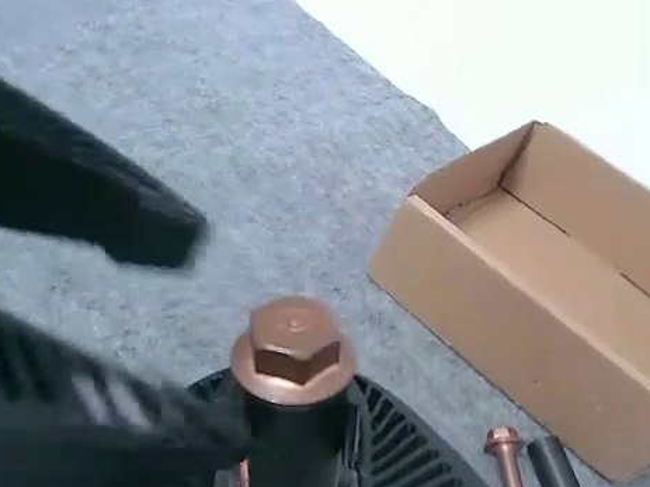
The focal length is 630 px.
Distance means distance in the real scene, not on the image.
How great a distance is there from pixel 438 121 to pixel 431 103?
31 mm

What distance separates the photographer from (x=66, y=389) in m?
0.075

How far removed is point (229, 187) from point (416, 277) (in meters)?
0.136

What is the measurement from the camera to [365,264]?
1.329ft

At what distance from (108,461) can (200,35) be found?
0.502 metres

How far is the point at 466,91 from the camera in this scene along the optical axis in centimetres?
55.8

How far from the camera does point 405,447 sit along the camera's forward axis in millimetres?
104

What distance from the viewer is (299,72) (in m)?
0.544

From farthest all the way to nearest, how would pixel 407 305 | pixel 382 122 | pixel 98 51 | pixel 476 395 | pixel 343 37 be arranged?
pixel 343 37 → pixel 382 122 → pixel 98 51 → pixel 407 305 → pixel 476 395

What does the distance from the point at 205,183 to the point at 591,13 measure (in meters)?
0.306

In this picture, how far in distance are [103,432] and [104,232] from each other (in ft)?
0.167

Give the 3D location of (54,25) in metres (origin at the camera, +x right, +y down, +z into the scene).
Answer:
(-0.199, -0.160, 0.477)

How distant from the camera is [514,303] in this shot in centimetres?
33.3

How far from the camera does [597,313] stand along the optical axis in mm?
445

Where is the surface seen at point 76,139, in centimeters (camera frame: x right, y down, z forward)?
(-4.4, -1.8, 11.5)

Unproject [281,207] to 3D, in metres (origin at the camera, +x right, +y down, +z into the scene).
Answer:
(-0.029, -0.024, 0.418)

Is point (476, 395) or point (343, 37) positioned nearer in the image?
point (476, 395)

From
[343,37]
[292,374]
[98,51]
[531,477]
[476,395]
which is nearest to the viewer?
[292,374]

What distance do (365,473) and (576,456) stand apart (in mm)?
297

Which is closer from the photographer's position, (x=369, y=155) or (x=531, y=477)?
(x=531, y=477)

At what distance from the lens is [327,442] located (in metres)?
0.118

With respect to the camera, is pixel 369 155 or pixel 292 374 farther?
pixel 369 155

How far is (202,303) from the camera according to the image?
0.343 m
